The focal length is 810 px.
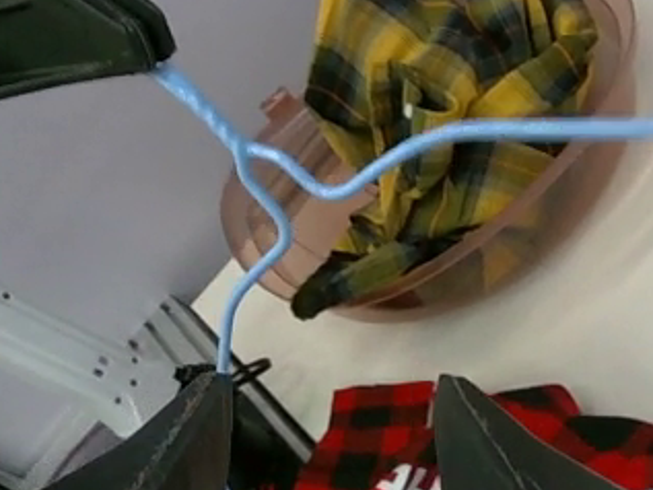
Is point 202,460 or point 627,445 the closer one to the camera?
point 202,460

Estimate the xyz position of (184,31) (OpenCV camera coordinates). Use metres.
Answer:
(-0.149, -0.223, 0.854)

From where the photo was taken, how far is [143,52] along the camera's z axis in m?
0.214

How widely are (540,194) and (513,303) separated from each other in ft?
0.411

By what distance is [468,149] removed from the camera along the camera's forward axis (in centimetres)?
66.4

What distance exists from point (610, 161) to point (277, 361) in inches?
14.88

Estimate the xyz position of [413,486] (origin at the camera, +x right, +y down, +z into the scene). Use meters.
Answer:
(0.058, 0.163, 0.538)

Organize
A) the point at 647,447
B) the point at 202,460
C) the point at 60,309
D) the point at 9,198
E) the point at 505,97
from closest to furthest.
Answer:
the point at 202,460 → the point at 647,447 → the point at 505,97 → the point at 9,198 → the point at 60,309

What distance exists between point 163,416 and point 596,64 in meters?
0.645

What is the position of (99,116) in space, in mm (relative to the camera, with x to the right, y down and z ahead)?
(-236, -134, 848)

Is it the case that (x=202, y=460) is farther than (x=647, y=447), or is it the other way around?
(x=647, y=447)

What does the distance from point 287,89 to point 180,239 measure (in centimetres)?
21.7

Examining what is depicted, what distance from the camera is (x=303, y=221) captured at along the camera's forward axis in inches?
35.10

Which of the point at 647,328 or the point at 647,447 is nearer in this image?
the point at 647,447

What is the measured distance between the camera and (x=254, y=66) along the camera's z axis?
91.1 centimetres

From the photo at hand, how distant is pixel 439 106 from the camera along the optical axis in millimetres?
660

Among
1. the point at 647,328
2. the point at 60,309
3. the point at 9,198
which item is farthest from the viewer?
the point at 60,309

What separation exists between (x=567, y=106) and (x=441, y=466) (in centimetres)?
58.4

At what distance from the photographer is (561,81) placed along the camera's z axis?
0.672m

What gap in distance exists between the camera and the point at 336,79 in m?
0.750

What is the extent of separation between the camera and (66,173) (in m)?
0.857

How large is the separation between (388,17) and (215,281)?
0.399 metres

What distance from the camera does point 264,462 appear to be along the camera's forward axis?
72.6cm
